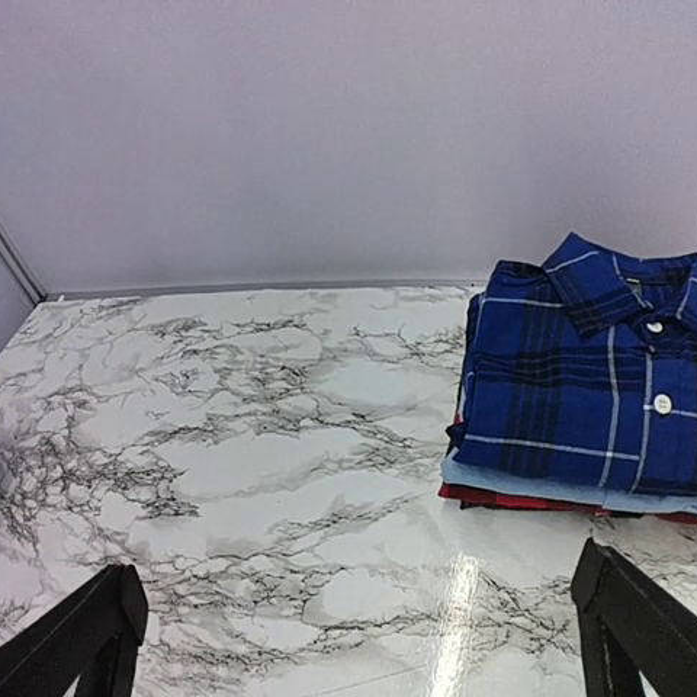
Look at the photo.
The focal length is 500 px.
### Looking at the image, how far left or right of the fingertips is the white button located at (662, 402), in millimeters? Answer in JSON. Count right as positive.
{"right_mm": 199}

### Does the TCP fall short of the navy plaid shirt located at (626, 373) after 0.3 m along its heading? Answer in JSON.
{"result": false}

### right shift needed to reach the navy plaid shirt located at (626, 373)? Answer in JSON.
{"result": true}

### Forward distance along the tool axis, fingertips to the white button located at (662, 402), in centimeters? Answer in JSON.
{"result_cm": 16.4}

